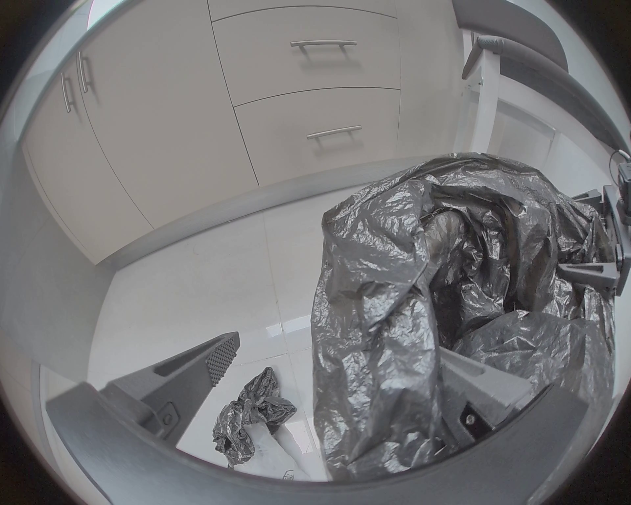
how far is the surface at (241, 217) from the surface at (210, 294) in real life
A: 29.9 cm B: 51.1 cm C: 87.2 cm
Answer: A: 29.9 cm
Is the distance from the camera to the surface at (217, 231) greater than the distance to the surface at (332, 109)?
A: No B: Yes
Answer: B: Yes
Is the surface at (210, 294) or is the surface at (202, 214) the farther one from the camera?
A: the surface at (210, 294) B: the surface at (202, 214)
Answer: B: the surface at (202, 214)
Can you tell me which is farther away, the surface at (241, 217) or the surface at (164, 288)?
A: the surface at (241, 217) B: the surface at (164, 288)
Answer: A: the surface at (241, 217)
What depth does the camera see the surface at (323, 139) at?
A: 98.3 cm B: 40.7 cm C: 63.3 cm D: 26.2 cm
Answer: B: 40.7 cm
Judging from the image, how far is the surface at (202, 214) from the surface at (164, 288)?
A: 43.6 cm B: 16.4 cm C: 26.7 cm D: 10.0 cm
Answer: C: 26.7 cm
